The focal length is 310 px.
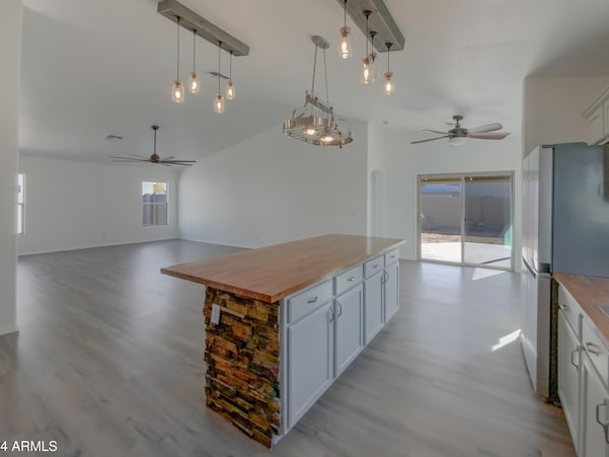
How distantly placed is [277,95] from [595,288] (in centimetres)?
480

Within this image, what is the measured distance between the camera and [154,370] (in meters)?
2.51

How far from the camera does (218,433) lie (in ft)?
6.07

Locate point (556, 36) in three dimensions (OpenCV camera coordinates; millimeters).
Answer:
(1785, -1357, 2207)

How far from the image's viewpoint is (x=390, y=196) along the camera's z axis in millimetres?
7356

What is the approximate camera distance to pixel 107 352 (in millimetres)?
2781

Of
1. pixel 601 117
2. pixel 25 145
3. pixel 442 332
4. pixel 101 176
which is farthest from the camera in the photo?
pixel 101 176

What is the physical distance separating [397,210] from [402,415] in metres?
5.73

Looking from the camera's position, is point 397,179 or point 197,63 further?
point 397,179

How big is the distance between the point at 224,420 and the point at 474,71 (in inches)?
144

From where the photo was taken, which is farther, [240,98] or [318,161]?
[318,161]

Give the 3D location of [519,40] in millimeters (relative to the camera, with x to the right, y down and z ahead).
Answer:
(1600, -1407, 2321)

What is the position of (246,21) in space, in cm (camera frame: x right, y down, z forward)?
(-51, -183, 272)

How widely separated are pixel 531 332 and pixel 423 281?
9.88 ft

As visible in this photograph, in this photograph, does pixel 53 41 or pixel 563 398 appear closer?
pixel 563 398

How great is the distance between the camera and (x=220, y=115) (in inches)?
256

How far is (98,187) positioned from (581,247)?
10407mm

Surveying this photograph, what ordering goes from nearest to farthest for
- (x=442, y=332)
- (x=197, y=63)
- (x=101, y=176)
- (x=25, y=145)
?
(x=442, y=332)
(x=197, y=63)
(x=25, y=145)
(x=101, y=176)

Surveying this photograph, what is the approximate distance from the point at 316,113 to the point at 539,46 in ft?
12.9

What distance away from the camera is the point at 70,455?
5.47ft

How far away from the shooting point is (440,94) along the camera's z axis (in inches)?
152

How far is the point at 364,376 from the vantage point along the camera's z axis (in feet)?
8.09

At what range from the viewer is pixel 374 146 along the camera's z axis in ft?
22.9
